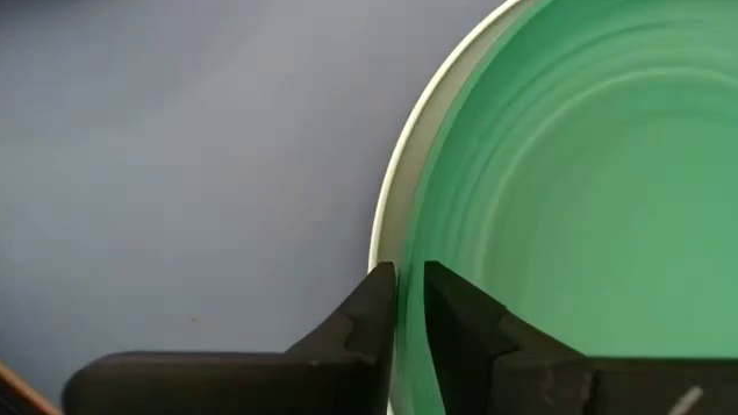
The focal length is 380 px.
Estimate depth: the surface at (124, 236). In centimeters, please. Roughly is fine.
14 cm.

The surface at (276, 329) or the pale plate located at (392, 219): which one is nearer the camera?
The pale plate located at (392, 219).

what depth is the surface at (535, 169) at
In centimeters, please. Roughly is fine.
14 cm.

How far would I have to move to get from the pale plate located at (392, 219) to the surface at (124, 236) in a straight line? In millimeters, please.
97 mm.

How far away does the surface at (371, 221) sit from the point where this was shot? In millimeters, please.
149 mm.

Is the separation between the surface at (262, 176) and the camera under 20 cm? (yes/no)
Yes.

